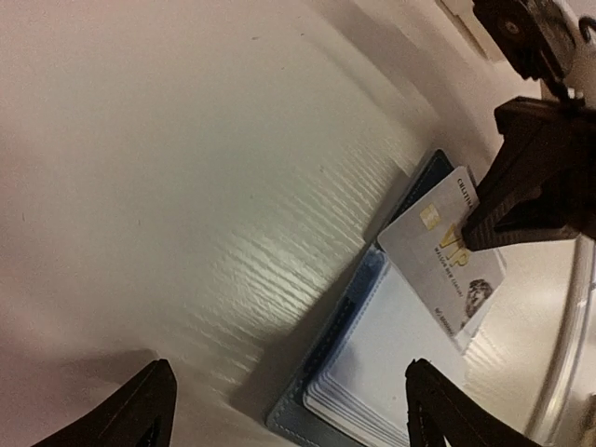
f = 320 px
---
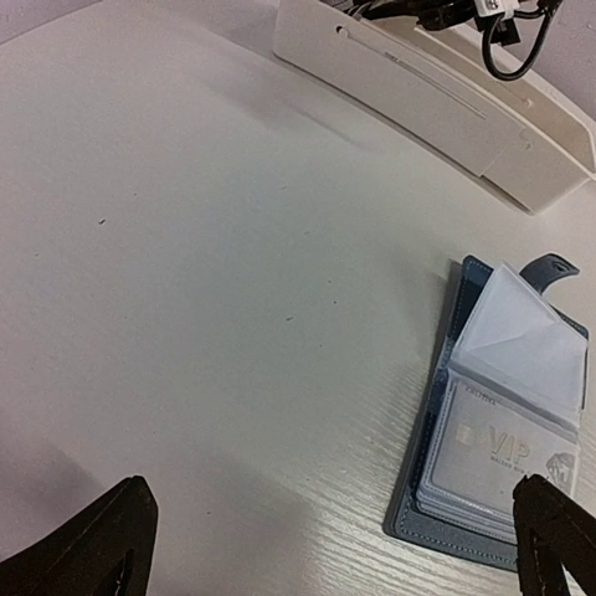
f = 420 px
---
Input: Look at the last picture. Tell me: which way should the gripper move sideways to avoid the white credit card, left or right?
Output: Left
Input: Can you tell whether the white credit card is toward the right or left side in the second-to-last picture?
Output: Right
